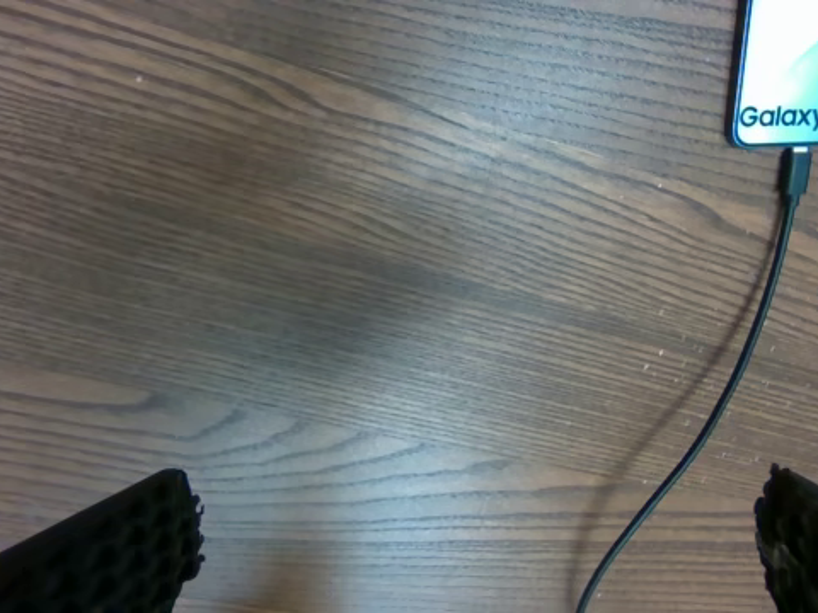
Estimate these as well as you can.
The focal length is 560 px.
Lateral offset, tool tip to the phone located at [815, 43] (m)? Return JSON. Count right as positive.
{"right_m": 0.157}
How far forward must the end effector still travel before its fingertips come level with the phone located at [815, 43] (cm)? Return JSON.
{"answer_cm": 20.1}
